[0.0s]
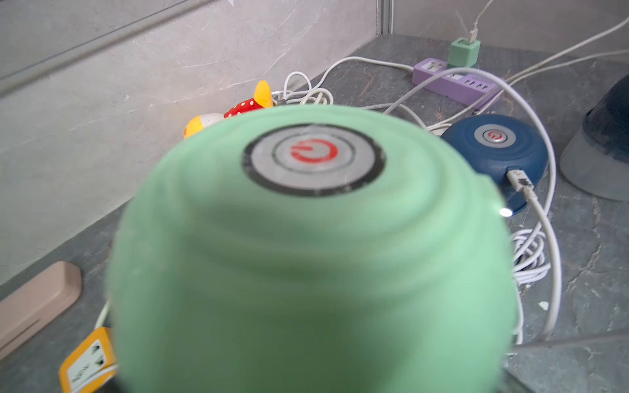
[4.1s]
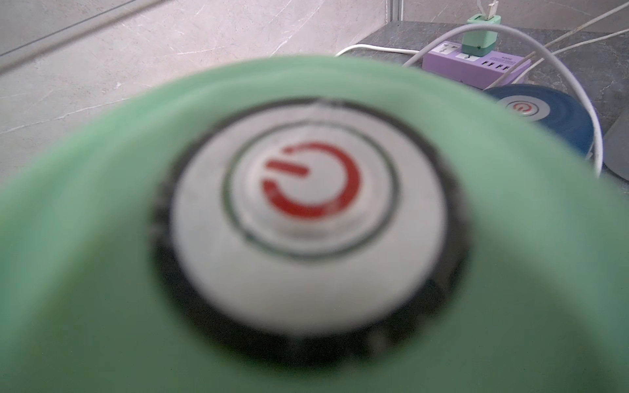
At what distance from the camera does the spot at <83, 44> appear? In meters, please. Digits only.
0.347
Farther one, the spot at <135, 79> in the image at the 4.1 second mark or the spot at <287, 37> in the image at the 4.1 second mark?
spot at <287, 37> in the image at the 4.1 second mark
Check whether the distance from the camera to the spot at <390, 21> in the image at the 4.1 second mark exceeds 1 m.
no
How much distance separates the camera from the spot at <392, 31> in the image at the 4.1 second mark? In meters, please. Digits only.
0.592
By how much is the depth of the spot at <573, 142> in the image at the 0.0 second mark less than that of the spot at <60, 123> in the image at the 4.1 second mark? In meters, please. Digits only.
0.113
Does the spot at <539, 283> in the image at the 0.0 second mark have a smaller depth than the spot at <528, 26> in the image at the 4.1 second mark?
yes
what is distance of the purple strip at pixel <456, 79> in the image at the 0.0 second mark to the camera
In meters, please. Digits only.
0.395
